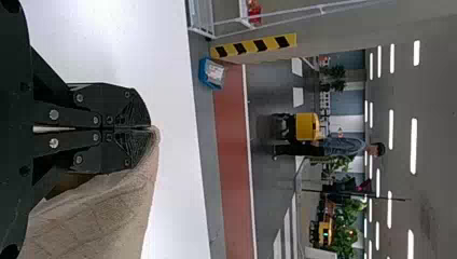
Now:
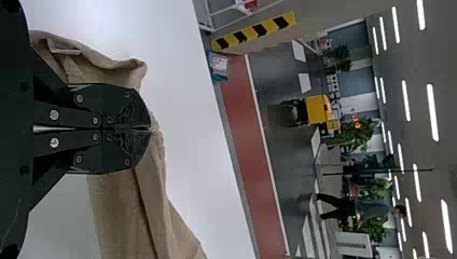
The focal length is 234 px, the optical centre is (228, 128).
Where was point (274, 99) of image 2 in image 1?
[265, 111]
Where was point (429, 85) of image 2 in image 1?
[414, 119]
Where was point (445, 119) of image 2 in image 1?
[424, 154]
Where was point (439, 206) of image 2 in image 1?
[406, 235]
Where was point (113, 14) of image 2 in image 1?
[91, 56]
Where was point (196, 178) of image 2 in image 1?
[161, 225]
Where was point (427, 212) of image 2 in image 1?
[394, 239]
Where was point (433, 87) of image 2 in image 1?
[417, 122]
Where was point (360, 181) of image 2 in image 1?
[336, 199]
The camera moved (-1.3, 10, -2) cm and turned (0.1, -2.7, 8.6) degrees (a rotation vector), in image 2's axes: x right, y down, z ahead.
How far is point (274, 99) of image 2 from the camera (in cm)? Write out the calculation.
Same point in image 1: (265, 111)
Lens distortion: small
Without the rotation = (265, 111) rotated by (-0.1, 2.7, -8.6) degrees = (273, 105)
Disparity in y = 105 − 99 = 6 px, too small to triangulate
Depth by eye ≈ 399.4 cm
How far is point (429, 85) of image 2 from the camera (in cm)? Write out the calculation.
Same point in image 1: (414, 119)
Lens distortion: small
Without the rotation = (414, 119) rotated by (-0.1, 2.7, -8.6) degrees = (429, 89)
Disparity in y = 89 − 85 = 4 px, too small to triangulate
Depth by eye ≈ 496.6 cm
